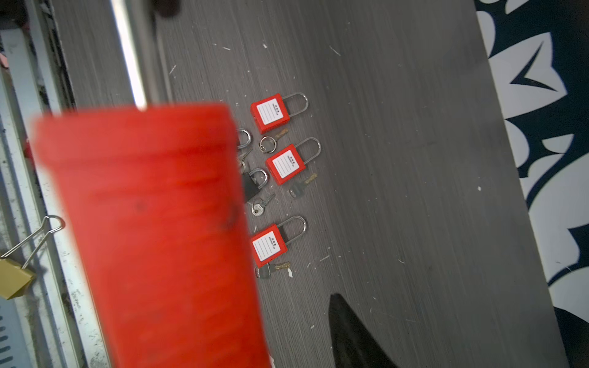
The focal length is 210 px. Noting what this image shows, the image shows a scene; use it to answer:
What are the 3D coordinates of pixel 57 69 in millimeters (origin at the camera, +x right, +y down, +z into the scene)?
(-285, -139, 263)

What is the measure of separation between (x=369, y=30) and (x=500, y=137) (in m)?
0.33

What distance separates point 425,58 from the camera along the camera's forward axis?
0.38 meters

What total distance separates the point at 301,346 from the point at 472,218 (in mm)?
375

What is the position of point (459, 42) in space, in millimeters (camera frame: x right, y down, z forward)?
(350, -262, 404)

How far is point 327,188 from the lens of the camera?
324 mm

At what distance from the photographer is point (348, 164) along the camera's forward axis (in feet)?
1.10

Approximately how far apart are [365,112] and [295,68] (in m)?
0.14

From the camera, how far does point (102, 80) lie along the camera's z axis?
269 mm

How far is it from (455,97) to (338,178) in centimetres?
29.0

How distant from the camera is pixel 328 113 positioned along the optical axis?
1.094ft

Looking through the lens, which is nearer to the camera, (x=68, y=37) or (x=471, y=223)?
(x=68, y=37)

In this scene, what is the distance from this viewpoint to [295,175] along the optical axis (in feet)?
1.03

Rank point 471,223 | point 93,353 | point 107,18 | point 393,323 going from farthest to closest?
point 471,223
point 393,323
point 107,18
point 93,353

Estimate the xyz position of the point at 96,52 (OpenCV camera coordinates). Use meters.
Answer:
(-0.240, -0.164, 0.269)

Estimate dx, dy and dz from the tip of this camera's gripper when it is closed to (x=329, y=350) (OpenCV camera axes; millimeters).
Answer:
(73, 181, 214)

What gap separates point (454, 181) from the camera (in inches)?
14.98

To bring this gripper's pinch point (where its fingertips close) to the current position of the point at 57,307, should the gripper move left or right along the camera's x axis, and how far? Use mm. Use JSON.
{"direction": "left", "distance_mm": 262}

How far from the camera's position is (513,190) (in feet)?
1.35

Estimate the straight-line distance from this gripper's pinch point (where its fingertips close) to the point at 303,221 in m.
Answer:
0.21

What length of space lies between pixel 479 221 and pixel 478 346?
209 mm

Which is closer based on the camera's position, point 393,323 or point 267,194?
point 267,194

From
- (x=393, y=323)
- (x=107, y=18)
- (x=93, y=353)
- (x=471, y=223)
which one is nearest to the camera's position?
(x=93, y=353)

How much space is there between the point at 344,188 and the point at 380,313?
198mm

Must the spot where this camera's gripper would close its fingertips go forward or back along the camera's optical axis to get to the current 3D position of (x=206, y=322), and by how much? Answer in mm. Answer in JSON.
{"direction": "back", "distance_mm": 60}

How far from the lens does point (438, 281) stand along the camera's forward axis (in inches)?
14.14

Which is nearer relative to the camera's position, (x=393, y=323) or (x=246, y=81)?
(x=246, y=81)
